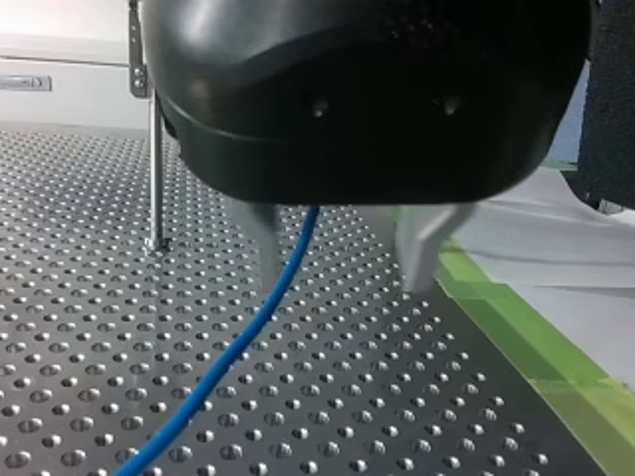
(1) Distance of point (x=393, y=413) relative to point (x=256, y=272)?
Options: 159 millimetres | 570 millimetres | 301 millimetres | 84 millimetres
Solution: 159 millimetres
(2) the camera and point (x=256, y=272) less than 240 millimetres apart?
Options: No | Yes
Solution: No
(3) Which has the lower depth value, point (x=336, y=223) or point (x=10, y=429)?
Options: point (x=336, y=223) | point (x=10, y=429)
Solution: point (x=10, y=429)
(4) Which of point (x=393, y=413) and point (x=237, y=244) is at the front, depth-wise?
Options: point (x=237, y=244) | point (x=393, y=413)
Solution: point (x=393, y=413)
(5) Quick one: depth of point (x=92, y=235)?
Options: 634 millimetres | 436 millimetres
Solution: 436 millimetres
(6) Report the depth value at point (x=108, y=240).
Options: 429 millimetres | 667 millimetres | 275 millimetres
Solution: 429 millimetres
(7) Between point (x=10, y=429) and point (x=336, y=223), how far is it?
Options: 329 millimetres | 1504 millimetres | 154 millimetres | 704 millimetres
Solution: 329 millimetres
